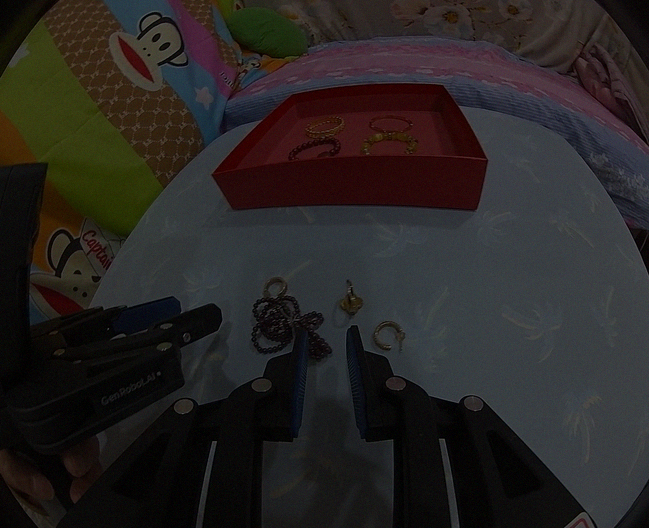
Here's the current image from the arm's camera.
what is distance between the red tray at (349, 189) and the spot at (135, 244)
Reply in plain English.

Straight-line distance, the red tray at (349, 189) to the spot at (135, 244): 29.4 centimetres.

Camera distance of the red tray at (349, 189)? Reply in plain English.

The red tray at (349, 189) lies at roughly 20.4 centimetres from the camera.

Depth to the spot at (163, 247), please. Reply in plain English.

The camera sees the spot at (163, 247) at a depth of 25.7 centimetres.

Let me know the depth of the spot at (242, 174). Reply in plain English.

Along the camera's viewing axis, the spot at (242, 174) is 21.3 centimetres out.

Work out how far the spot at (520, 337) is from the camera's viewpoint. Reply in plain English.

From the viewpoint of this photo, the spot at (520, 337) is 12.0 centimetres away.

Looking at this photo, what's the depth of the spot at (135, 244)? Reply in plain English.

In camera coordinates, the spot at (135, 244) has a depth of 28.3 centimetres.

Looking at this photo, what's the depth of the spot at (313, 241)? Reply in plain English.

The spot at (313, 241) sits 20.4 centimetres from the camera.

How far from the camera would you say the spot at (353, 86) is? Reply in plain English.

From where the picture was taken, the spot at (353, 86) is about 32.0 centimetres away.

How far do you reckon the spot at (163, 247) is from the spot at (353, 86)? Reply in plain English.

Taking depth into account, the spot at (163, 247) and the spot at (353, 86) are 34.6 centimetres apart.

